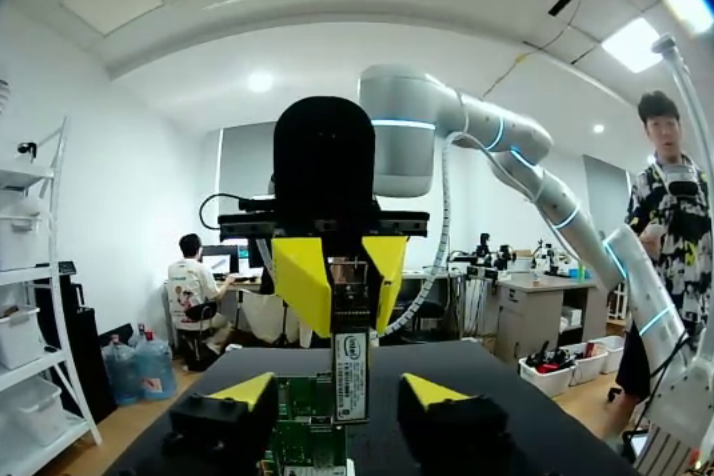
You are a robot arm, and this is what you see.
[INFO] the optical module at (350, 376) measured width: 1.3cm
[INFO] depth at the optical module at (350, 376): 9.7cm
